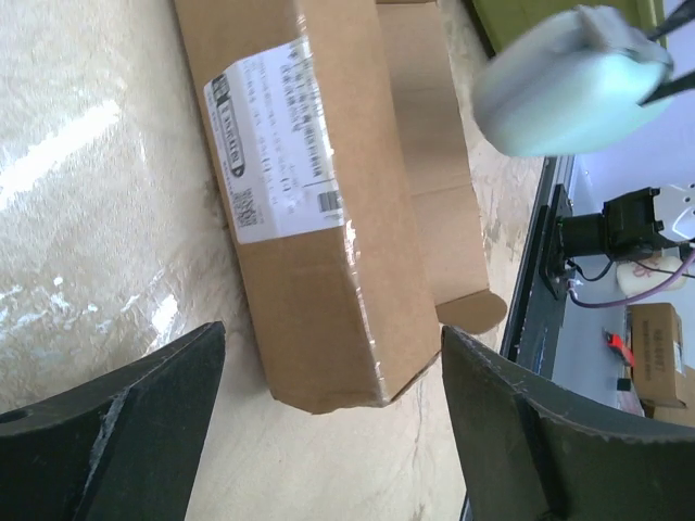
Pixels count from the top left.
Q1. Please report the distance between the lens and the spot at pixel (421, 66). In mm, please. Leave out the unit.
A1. 301

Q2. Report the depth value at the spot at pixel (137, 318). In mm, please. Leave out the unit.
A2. 182

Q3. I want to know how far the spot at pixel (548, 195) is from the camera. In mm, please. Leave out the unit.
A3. 657

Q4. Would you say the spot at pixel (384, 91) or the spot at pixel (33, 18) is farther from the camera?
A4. spot at pixel (384, 91)

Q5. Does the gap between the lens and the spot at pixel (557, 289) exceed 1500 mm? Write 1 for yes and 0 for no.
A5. 0

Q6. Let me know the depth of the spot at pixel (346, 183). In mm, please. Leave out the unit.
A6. 176

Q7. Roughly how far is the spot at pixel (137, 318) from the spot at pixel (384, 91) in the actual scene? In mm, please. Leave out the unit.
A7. 157

